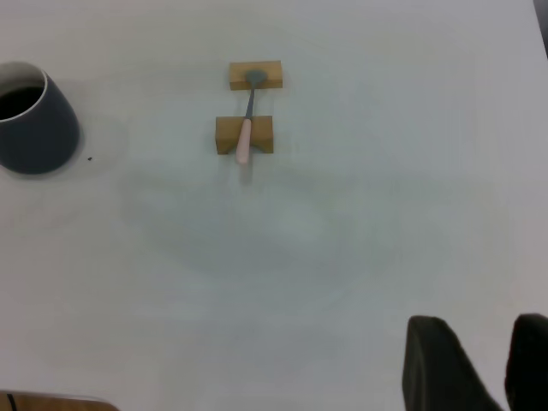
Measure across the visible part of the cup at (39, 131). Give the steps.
Actual size ≈ 10.5 cm
Endpoints: (39, 68), (39, 173)
Size in the image = 173 - 68 = 105 px
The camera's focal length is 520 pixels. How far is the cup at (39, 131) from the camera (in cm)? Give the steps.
Depth = focal length * actual size / size in the image = 520 * 10.5 / 105 = 52.0 cm
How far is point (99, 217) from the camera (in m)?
0.520
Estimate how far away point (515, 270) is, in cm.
49.3
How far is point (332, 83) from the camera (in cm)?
59.8
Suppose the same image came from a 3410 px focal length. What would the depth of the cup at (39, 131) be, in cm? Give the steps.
Depth = focal length * actual size / size in the image = 3410 * 10.5 / 105 = 341.0 cm
